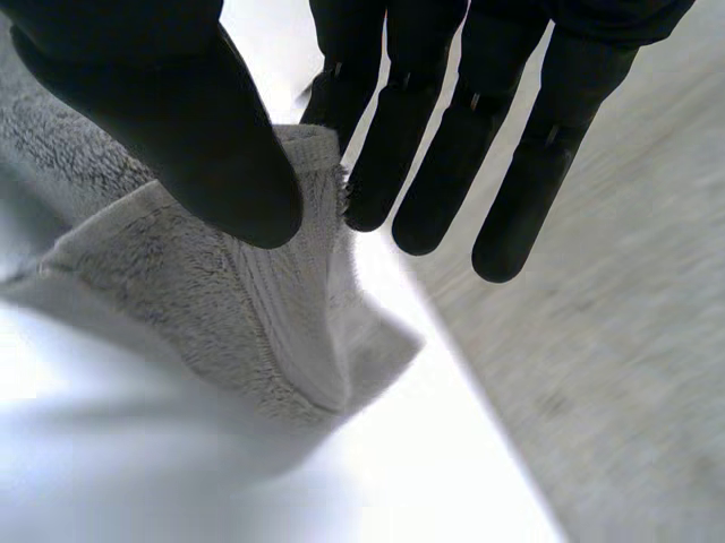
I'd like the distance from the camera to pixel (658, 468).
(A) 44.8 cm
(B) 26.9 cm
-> A
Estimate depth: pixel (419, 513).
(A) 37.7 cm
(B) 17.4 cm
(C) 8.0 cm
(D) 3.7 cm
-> A
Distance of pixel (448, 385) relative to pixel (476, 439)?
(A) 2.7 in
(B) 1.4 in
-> A
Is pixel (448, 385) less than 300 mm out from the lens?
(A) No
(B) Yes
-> A
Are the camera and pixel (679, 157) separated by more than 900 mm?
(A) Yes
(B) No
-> B
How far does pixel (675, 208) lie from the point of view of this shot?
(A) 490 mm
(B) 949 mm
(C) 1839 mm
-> A
